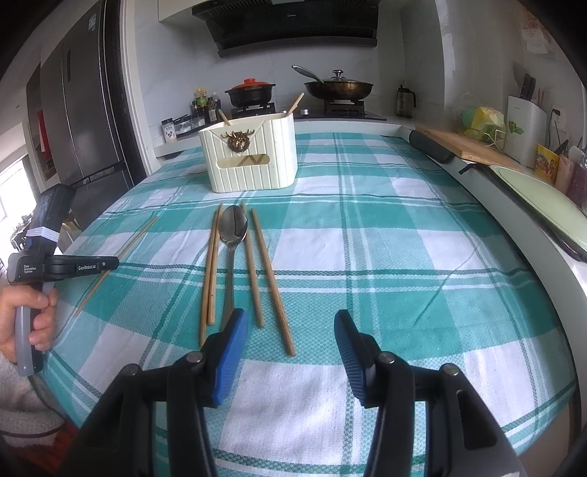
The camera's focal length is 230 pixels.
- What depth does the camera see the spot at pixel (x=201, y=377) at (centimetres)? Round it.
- about 7 centimetres
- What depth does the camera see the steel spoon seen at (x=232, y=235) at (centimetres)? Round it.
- about 27 centimetres
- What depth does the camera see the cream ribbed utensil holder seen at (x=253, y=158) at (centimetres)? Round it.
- about 35 centimetres
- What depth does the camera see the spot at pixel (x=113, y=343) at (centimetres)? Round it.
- about 16 centimetres
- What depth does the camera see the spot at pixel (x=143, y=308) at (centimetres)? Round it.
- about 20 centimetres
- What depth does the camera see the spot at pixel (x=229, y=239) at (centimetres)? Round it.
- about 27 centimetres
